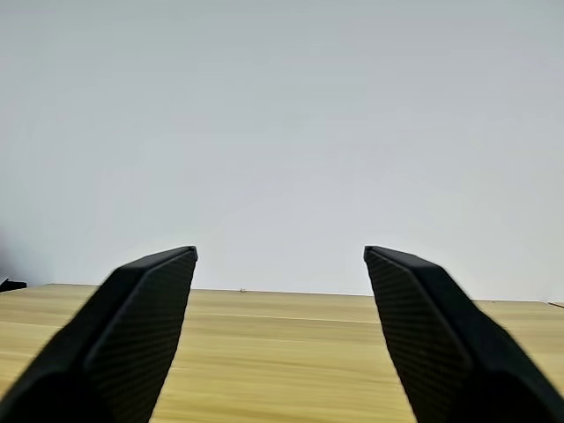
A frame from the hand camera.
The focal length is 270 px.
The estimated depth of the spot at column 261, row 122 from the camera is 66.6 cm.
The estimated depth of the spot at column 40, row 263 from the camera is 80.8 cm.
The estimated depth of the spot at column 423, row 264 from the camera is 7.3 cm.
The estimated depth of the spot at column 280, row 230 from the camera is 70.0 cm.
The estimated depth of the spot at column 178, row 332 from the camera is 9.0 cm.
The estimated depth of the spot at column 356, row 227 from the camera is 67.9 cm.
